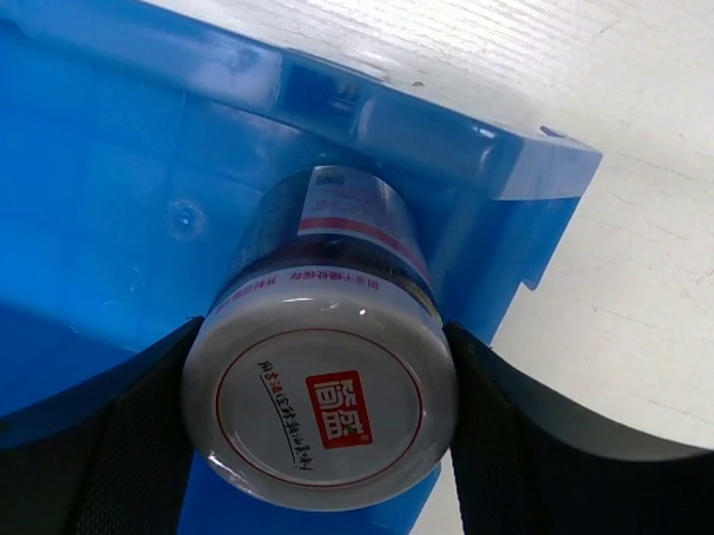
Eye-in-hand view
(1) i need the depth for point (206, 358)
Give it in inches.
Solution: About 4.2 in.
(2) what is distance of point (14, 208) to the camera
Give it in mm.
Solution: About 209 mm.
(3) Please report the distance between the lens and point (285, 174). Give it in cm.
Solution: About 19.9 cm.
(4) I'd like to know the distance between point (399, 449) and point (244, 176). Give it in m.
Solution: About 0.123 m.
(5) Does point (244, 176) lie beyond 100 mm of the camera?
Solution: Yes.
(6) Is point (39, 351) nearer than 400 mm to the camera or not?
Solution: Yes.
